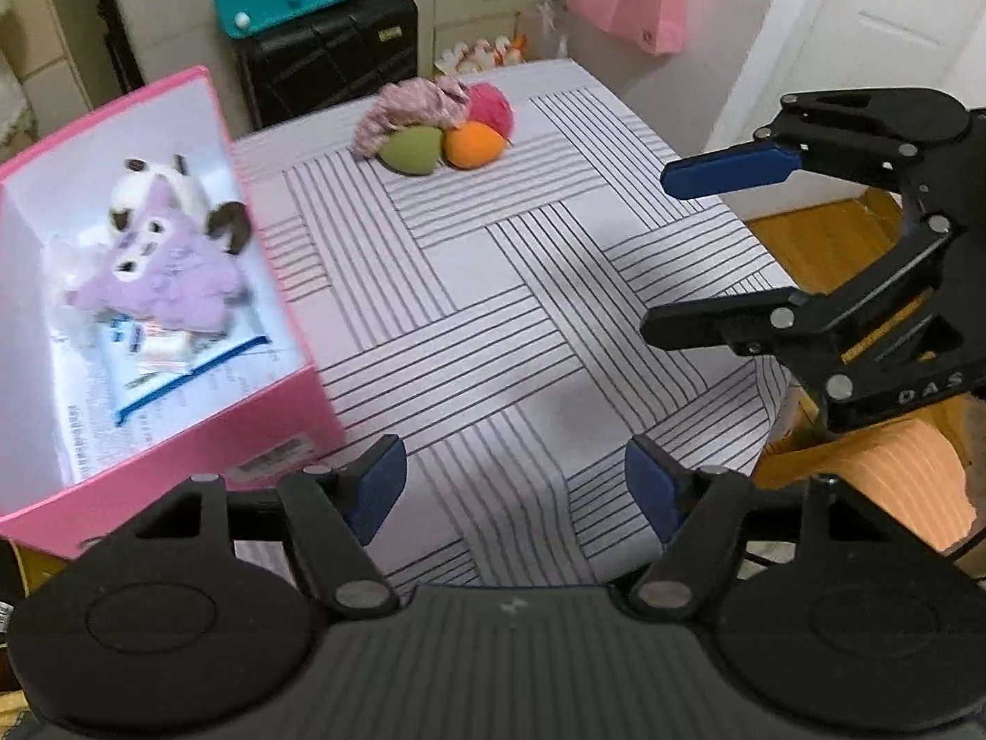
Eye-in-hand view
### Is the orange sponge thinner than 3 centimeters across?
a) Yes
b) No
b

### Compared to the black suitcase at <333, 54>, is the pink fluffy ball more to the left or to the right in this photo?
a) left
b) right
b

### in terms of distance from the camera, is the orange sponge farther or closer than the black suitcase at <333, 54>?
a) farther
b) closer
b

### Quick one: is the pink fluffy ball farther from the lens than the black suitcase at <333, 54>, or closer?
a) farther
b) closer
b

